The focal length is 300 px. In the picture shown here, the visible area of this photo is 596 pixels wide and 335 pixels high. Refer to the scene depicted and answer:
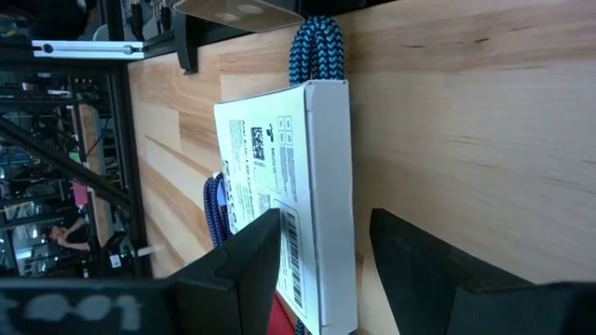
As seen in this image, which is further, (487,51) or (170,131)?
(170,131)

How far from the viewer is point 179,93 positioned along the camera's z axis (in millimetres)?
283

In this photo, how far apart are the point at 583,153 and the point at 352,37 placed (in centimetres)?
8.1

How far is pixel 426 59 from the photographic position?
0.095 m

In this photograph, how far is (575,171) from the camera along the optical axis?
7.1 centimetres

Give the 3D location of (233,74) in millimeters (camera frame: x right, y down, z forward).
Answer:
(-43, -62, 195)

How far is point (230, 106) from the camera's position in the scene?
147 millimetres

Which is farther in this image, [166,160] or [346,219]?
[166,160]

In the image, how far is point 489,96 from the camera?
0.083 m

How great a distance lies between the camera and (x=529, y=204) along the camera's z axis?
79 mm

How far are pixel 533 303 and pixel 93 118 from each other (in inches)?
76.72

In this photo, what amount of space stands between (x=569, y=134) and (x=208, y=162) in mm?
229

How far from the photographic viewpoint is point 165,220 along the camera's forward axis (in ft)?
1.323

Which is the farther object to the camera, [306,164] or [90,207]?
[90,207]

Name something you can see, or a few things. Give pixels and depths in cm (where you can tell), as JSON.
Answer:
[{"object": "white card pack", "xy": [320, 278], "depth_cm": 9.6}, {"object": "blue braided cord", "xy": [317, 46]}]

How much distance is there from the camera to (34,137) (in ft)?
1.380

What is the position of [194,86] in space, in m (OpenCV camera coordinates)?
(-0.089, -0.071, 0.252)

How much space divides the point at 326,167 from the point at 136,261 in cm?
54.7
